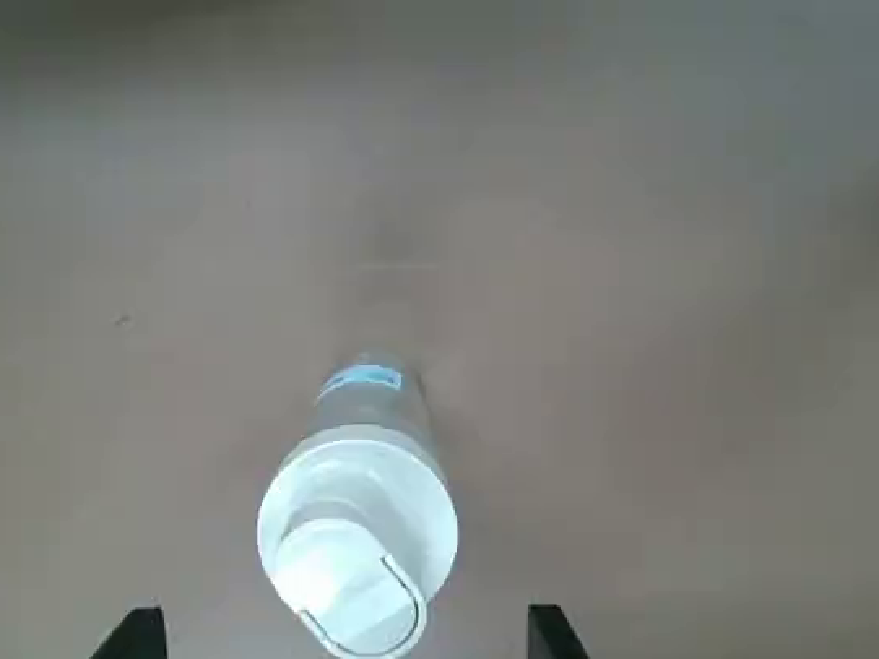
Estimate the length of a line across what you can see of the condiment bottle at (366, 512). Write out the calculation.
True size ≈ 5.9 cm
Opposite edges: (280, 469), (455, 556)
Apparent size = sqrt((455 - 280)^2 + (556 - 469)^2) = 195 px
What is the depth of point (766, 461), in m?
0.412
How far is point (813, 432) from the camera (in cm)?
40.9
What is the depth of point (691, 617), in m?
0.433
